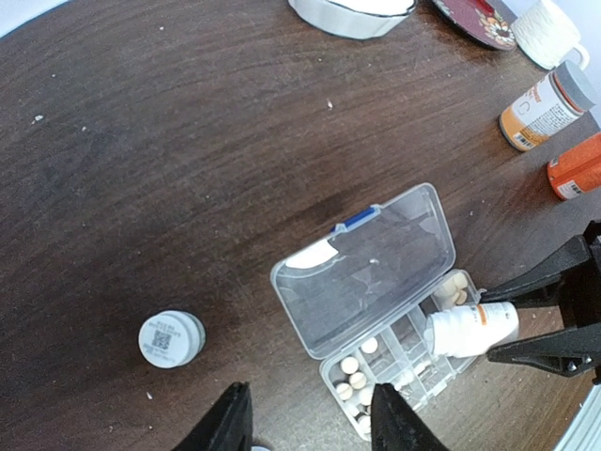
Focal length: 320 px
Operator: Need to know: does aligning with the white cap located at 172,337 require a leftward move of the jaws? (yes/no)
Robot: yes
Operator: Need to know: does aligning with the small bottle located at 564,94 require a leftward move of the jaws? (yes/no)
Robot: no
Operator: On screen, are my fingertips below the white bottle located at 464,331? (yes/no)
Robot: yes
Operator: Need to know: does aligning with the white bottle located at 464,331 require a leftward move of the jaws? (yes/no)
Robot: no
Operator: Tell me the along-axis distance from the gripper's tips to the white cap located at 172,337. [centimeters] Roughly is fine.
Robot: ~4 centimeters
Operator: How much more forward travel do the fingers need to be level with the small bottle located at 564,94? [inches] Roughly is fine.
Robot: ~7 inches
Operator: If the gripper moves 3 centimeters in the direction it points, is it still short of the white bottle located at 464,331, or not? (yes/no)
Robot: yes
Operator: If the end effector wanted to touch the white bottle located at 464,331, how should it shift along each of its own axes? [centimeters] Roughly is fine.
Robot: 9 centimeters right, 3 centimeters down and 6 centimeters forward
